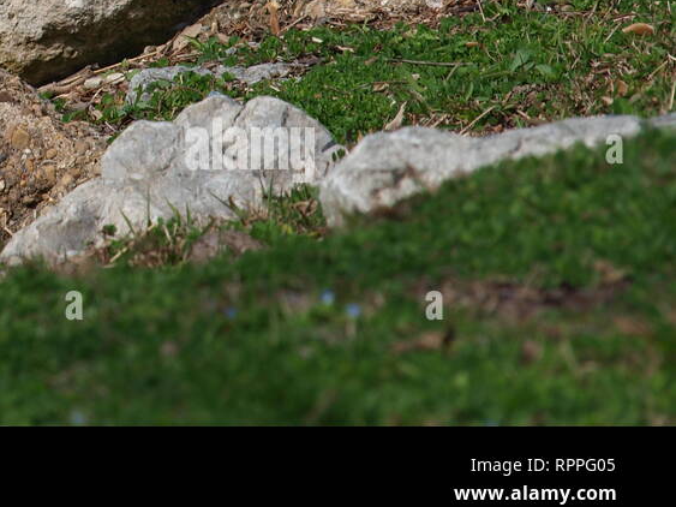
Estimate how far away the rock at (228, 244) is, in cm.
977.3
